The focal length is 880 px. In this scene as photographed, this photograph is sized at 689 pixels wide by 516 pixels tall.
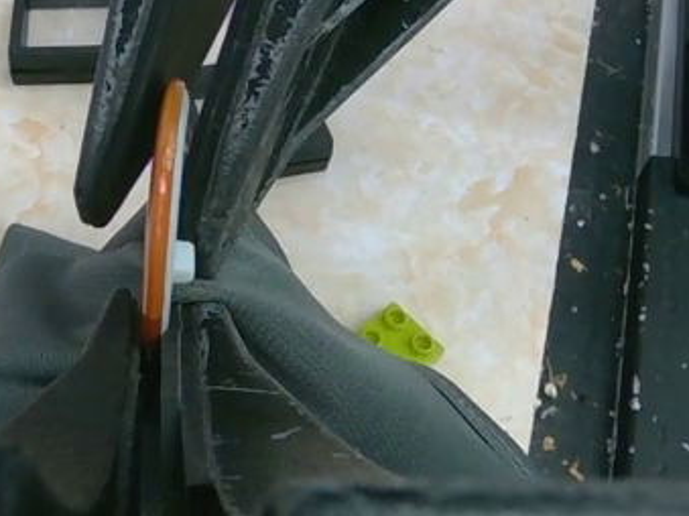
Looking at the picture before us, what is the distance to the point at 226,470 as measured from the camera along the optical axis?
7.7cm

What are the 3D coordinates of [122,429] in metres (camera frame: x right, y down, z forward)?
(-0.022, 0.017, 0.087)

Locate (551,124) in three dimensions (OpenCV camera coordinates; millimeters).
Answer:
(110, -74, 510)

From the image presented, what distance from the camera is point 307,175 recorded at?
0.46m

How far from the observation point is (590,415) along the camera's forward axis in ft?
1.39

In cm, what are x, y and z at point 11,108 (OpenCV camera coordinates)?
(-18.2, -8.1, 45.3)

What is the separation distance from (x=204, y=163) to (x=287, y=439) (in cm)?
5.0

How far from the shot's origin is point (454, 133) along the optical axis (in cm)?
49.5

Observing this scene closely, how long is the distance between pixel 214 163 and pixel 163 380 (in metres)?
0.03

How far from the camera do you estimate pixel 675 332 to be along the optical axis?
1.462 feet

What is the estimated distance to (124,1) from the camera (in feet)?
0.38

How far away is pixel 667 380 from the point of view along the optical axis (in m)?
0.43

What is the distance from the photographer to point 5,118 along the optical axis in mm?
448

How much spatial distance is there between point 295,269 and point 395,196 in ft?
0.23

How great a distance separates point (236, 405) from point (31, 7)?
45.6 centimetres

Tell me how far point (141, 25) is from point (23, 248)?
12.33 inches

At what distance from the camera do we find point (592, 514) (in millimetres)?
36
